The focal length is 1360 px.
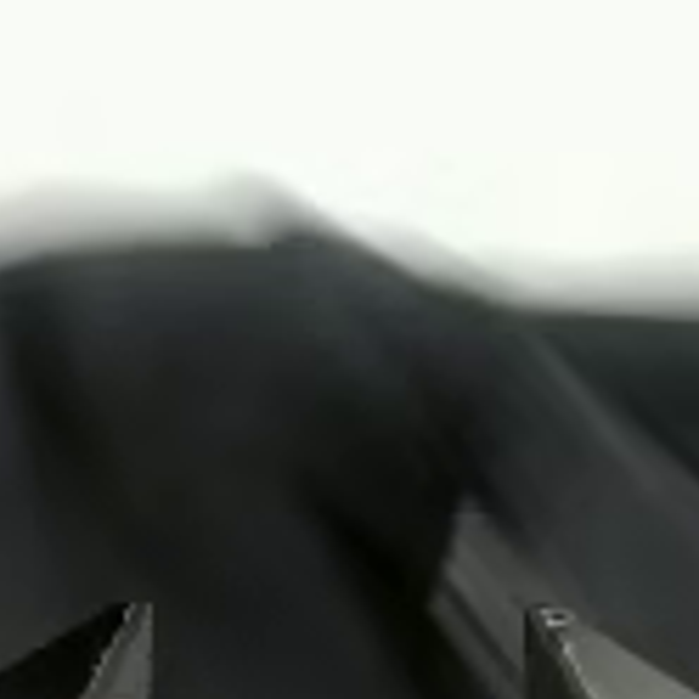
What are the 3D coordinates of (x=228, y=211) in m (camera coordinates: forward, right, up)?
(0.246, -0.022, 0.025)

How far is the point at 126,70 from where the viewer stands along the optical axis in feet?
0.743

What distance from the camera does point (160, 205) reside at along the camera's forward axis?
0.236m

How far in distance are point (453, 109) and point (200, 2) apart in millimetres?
67

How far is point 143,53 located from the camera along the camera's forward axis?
228mm

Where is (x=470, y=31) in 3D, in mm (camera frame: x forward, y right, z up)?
(281, 25, 65)

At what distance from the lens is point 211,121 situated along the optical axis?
0.787 feet

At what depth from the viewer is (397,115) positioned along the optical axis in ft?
0.889

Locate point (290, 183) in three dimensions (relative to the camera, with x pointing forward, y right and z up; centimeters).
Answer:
(25.5, -1.1, 3.1)

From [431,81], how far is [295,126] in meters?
0.037

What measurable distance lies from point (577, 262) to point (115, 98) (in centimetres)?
13.3

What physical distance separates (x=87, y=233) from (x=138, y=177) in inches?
0.53

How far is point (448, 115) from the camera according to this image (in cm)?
28.1

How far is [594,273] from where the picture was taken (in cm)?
32.4

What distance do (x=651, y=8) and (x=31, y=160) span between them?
167 millimetres

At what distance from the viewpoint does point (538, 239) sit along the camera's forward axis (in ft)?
1.010

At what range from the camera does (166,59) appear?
0.758ft
